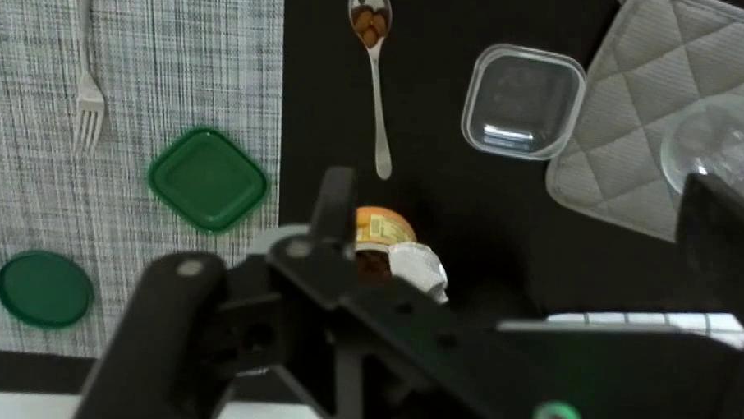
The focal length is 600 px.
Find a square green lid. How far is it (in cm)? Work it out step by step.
Position in the image: (205, 177)
Endpoints: (168, 146), (246, 214)
Span in the image = √((246 - 168)² + (214 - 146)²) = 103 px
Actual span ≈ 9.0 cm
Distance = focal length · actual span / span in the image = 600 · 9.0 / 103 = 52.4 cm
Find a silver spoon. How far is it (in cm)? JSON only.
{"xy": [369, 11], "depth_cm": 47.5}
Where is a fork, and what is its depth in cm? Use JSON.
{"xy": [89, 95], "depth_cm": 50.4}
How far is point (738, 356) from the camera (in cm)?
8.2
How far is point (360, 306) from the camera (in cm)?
9.1
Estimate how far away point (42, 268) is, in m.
0.568
